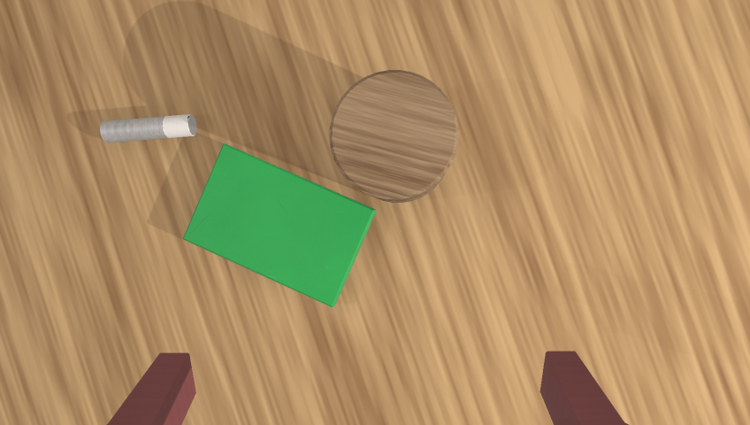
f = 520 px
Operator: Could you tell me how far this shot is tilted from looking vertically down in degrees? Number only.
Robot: 5
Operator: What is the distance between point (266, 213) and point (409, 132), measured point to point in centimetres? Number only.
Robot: 8.4
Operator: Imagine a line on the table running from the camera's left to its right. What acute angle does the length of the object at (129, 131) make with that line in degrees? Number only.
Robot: 4
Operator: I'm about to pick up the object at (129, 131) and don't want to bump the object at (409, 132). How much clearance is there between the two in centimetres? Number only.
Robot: 7.4
